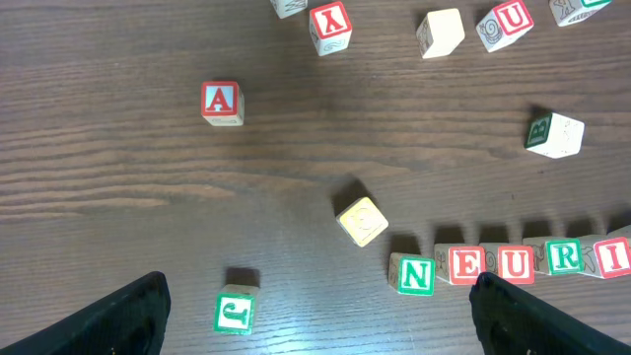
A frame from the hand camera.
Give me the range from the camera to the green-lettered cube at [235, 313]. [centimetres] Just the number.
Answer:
24.7
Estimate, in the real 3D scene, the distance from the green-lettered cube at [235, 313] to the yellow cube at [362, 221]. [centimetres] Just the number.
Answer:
12.3
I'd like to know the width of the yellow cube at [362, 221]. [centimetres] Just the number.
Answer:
3.2
